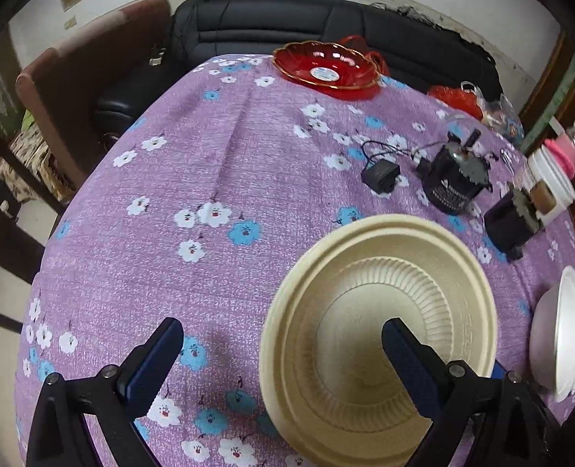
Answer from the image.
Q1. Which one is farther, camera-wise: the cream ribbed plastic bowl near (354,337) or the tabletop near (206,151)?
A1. The tabletop.

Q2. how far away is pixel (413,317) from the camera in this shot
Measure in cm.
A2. 14.5 centimetres.

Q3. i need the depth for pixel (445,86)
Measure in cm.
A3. 84.3 centimetres.

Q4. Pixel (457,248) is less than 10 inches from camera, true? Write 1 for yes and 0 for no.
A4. 1

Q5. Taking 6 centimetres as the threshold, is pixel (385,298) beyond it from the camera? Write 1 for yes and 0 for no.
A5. 1

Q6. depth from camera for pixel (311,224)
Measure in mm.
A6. 184 millimetres.

